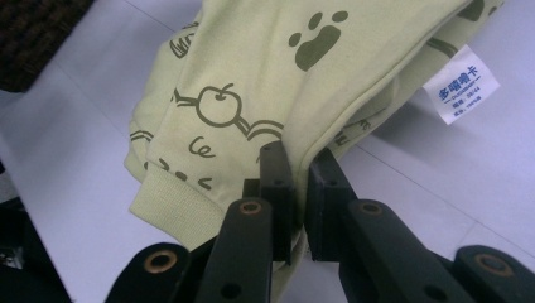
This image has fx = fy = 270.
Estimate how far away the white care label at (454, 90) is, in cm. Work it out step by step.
Real size: about 3.3 cm
Edge pixels: (435, 108), (484, 64)
Apparent size = sqrt((484 - 435)^2 + (108 - 64)^2) = 66 px
Distance from the camera = focal length * real size / apparent size = 270 * 3.3 / 66 = 13.5 cm
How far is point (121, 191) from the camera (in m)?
0.204
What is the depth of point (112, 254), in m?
0.193
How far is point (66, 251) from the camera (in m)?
0.209
